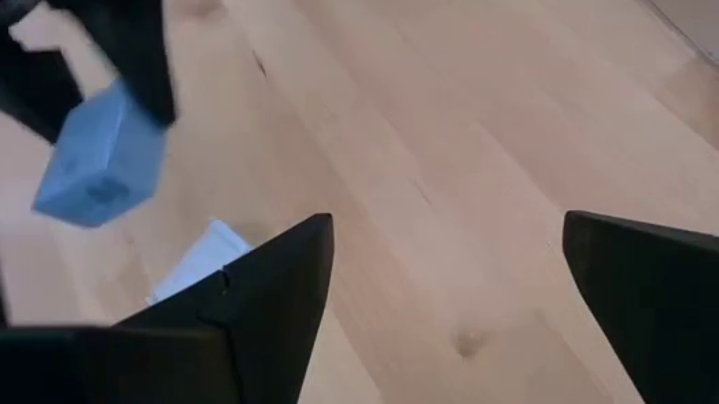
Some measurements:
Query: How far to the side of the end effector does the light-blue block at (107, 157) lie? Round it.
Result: 15 centimeters to the left or so.
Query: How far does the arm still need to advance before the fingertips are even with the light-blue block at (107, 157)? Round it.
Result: About 9 centimeters along the axis.
